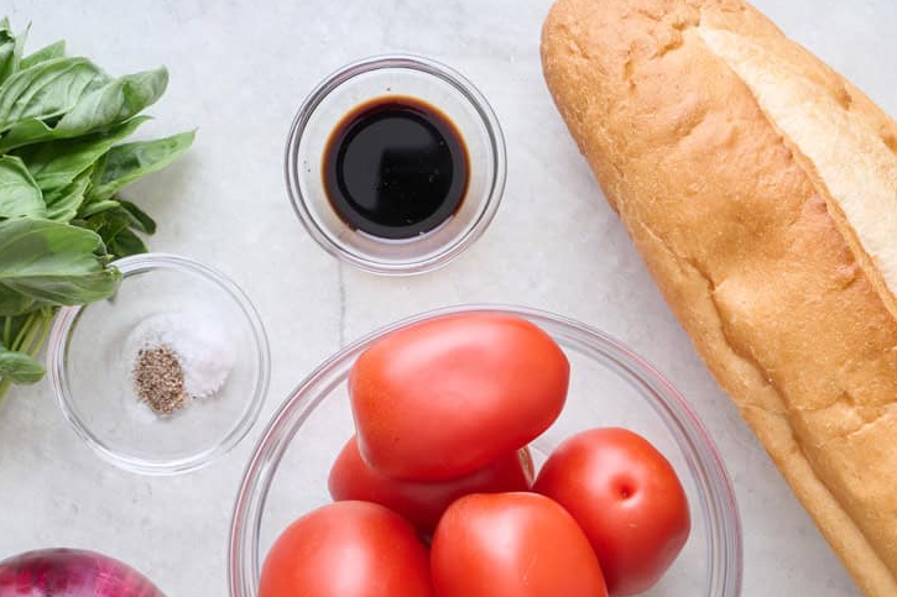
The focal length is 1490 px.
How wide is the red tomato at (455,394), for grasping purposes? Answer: about 4.7 cm
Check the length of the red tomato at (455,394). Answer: about 6.7 cm
